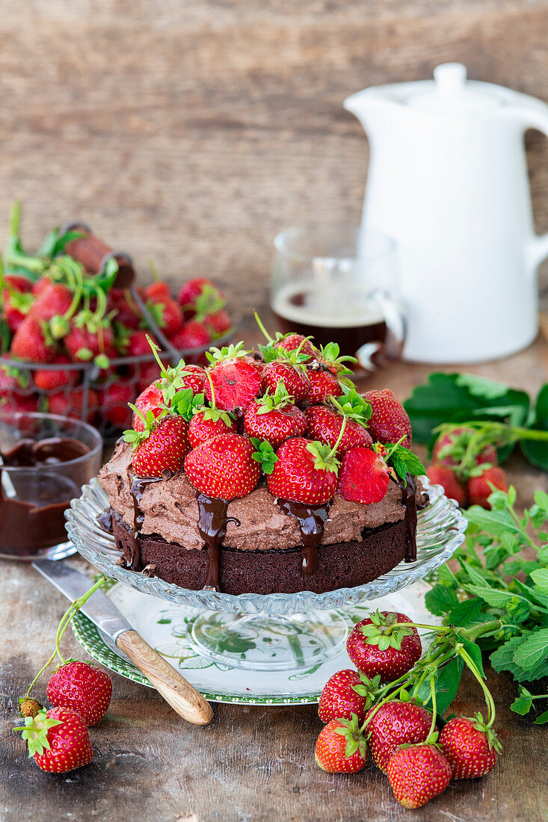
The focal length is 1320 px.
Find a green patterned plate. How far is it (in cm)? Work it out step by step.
Location: (250, 647)
Endpoints: (82, 647), (425, 644)
Size in pixels = sqrt((425 - 82)^2 + (647 - 644)^2) = 343 px
Real size: about 19.5 cm
Distance = focal length * real size / size in pixels = 1320 * 19.5 / 343 = 75.0 cm
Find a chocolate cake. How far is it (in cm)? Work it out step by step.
Location: (255, 533)
Endpoints: (112, 521), (413, 548)
Size in pixels = sqrt((413 - 112)^2 + (548 - 521)^2) = 302 px
Real size: about 16.3 cm
Distance = focal length * real size / size in pixels = 1320 * 16.3 / 302 = 71.2 cm
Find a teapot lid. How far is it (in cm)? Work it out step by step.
Location: (452, 92)
Endpoints: (411, 92), (501, 98)
Size in pixels = sqrt((501 - 411)^2 + (98 - 92)^2) = 90 px
Real size: about 7.6 cm
Distance = focal length * real size / size in pixels = 1320 * 7.6 / 90 = 111.5 cm
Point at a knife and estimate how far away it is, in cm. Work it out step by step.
Location: (129, 642)
Endpoints: (35, 560), (208, 722)
Size in pixels = sqrt((208 - 35)^2 + (722 - 560)^2) = 237 px
Real size: about 13.0 cm
Distance = focal length * real size / size in pixels = 1320 * 13.0 / 237 = 72.4 cm
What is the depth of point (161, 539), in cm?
72.1
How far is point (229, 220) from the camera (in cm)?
131.0
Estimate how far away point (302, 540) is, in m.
0.700
